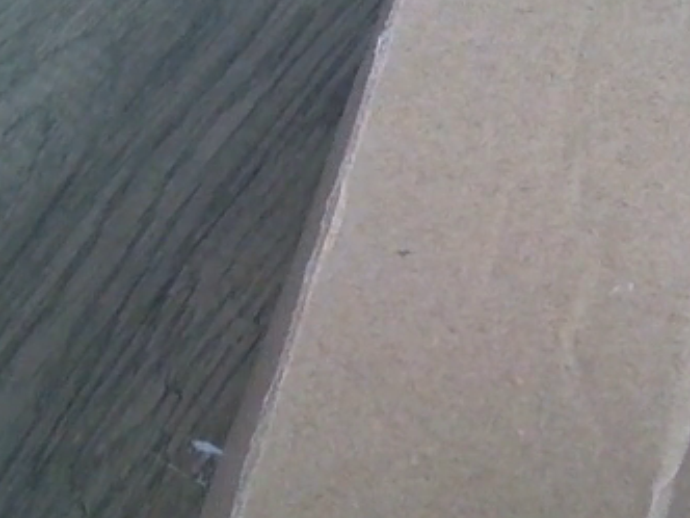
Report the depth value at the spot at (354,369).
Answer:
Its depth is about 8 centimeters.
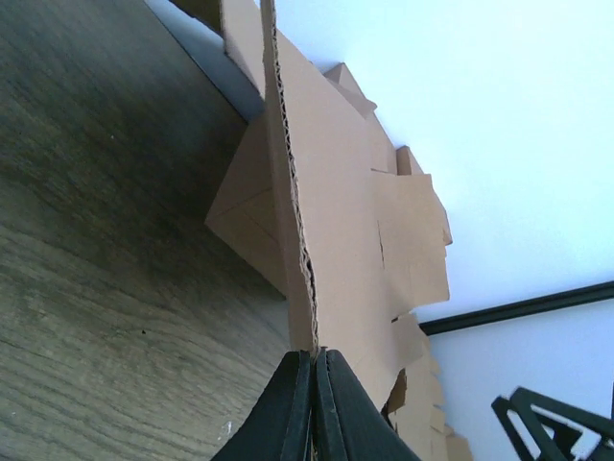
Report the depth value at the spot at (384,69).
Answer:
Its depth is about 58 centimeters.
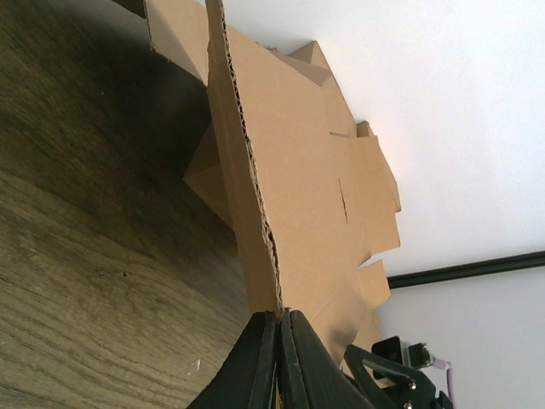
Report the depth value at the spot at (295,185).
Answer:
Its depth is about 31 centimeters.
